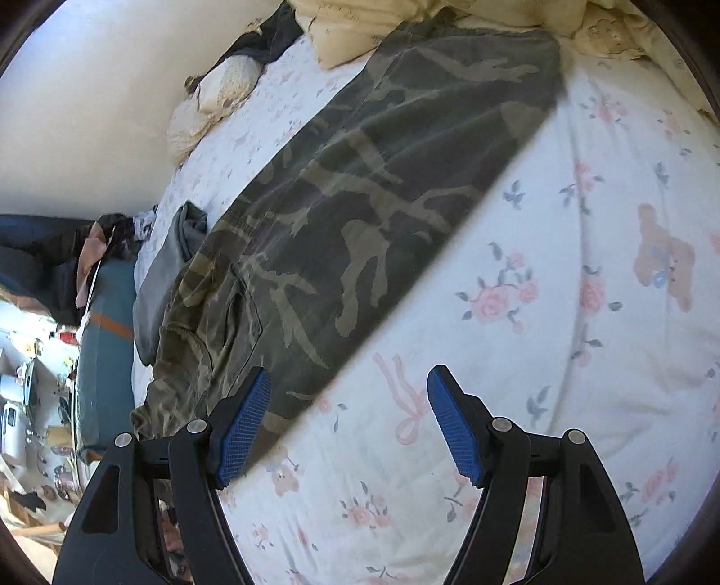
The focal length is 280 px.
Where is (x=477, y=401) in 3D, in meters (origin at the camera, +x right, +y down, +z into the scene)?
(0.044, 0.035, 0.082)

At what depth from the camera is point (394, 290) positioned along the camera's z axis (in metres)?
0.19

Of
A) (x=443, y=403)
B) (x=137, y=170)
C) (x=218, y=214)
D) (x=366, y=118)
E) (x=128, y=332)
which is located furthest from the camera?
(x=137, y=170)

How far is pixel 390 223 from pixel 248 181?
291 mm

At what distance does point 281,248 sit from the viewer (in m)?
0.28

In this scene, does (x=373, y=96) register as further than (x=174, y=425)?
No

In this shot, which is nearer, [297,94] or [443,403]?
[443,403]

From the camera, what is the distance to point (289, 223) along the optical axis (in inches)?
11.15

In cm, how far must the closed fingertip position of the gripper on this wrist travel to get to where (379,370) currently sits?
6.3

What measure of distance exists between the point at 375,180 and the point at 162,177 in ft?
4.75

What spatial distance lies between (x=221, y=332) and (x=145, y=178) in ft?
4.42

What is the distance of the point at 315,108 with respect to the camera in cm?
32.8

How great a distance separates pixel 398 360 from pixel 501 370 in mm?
69

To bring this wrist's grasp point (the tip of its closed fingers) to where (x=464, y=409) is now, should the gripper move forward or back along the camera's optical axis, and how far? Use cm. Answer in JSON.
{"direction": "back", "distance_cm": 5.0}

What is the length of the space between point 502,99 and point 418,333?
208mm

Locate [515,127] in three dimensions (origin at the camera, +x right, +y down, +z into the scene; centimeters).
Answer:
(12.6, -13.0, 15.2)

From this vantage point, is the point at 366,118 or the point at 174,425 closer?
the point at 366,118

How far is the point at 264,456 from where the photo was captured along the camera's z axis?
0.25 metres

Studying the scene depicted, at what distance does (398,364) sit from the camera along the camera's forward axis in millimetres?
179

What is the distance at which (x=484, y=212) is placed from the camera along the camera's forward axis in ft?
0.53

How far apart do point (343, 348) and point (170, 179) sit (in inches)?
58.69

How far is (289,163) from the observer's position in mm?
311

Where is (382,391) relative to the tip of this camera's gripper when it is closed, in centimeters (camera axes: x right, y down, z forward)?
(2.2, 2.7, 5.4)

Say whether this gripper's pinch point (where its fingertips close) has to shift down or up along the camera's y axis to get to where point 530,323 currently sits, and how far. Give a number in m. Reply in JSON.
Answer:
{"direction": "up", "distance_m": 0.023}

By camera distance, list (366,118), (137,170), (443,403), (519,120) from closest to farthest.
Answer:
(443,403), (519,120), (366,118), (137,170)

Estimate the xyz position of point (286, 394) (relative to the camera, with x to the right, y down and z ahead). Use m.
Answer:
(-0.056, 0.085, 0.232)

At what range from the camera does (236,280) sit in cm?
33.3
